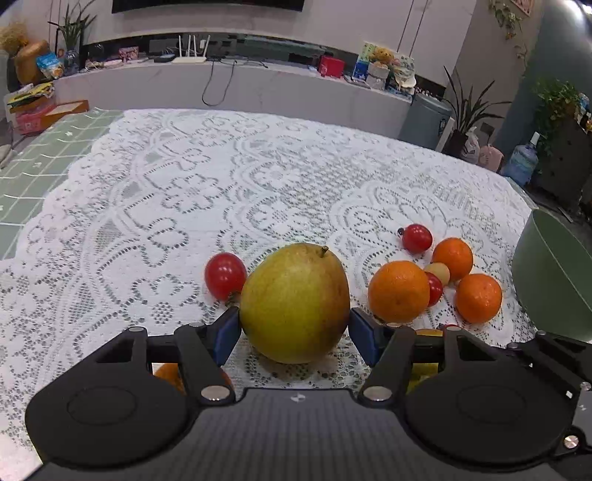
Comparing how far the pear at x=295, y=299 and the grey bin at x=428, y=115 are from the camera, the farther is the grey bin.
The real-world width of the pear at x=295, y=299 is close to 5.5 centimetres.
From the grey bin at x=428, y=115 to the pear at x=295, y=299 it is 165.8 centimetres.
